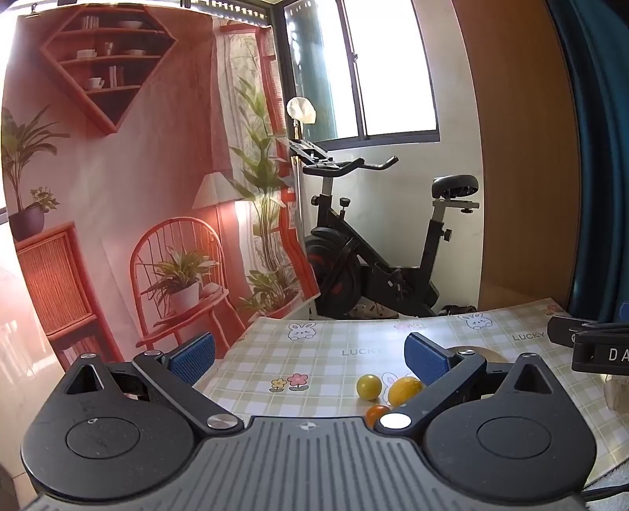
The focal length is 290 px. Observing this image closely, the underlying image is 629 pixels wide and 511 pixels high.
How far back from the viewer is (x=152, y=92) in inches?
30.27

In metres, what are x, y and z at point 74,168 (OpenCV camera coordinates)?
(-0.675, -0.281, 0.615)

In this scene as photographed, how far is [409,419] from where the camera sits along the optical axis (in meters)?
0.06

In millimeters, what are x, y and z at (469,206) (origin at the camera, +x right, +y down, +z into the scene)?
(650, -233, 1033)

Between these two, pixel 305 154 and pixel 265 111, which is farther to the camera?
pixel 305 154

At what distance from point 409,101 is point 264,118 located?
2.752 feet

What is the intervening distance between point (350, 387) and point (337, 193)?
1.35 m

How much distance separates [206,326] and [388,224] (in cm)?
109.8

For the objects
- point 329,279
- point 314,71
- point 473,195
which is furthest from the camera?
point 314,71

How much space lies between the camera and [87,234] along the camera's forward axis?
67.3 centimetres

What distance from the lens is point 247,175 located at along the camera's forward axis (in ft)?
3.84

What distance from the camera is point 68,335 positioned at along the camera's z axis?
24.94 inches

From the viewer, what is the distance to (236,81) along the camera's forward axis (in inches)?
41.26

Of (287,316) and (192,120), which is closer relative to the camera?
(192,120)

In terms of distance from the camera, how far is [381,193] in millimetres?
1560

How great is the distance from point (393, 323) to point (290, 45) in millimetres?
1974

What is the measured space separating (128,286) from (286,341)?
20.77 inches

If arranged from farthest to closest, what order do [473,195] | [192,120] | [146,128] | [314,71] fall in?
[314,71]
[473,195]
[192,120]
[146,128]

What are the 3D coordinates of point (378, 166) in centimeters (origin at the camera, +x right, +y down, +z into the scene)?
(36.7, -50.9, 143.4)

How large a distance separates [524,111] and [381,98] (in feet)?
3.61

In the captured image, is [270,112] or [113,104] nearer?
[113,104]

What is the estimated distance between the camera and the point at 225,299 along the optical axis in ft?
3.80

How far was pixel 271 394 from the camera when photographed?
526 mm
